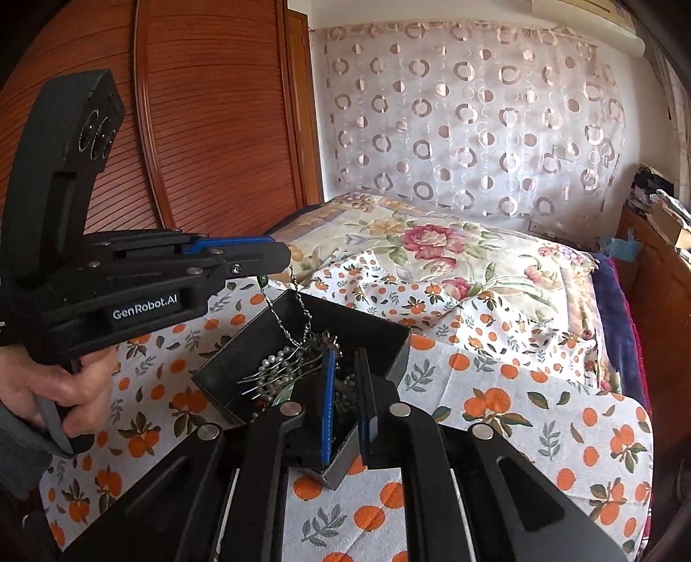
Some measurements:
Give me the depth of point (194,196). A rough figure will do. 0.80 metres
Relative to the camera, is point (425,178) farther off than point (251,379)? Yes
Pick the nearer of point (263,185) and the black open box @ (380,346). The black open box @ (380,346)
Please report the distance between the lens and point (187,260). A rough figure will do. 0.09 metres
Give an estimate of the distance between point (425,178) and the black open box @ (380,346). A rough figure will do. 1.91 metres
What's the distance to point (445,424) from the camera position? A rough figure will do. 0.19 metres
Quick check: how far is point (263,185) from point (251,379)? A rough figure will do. 1.05 metres
